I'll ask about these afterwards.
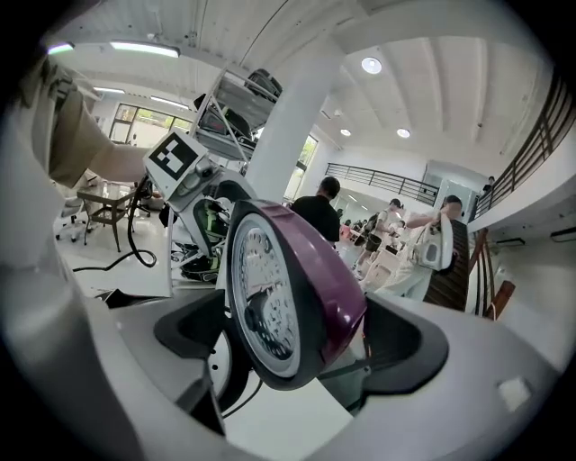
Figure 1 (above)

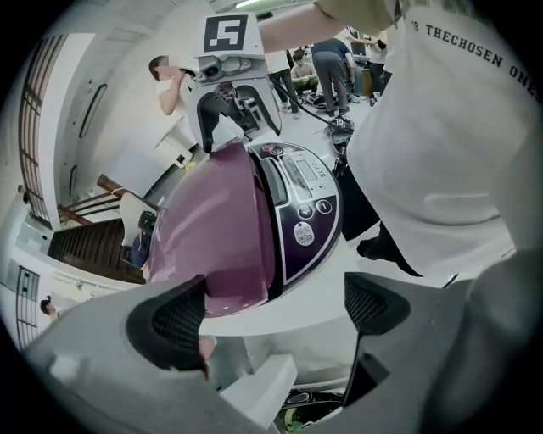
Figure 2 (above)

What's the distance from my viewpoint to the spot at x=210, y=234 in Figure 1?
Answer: 38.7 inches
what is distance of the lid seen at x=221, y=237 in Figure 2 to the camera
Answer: 3.9 inches
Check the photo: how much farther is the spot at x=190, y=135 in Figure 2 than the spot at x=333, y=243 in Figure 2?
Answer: 83.4 inches
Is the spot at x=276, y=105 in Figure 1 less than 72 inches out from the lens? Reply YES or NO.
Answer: YES
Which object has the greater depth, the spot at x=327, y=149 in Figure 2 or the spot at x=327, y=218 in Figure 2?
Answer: the spot at x=327, y=149 in Figure 2
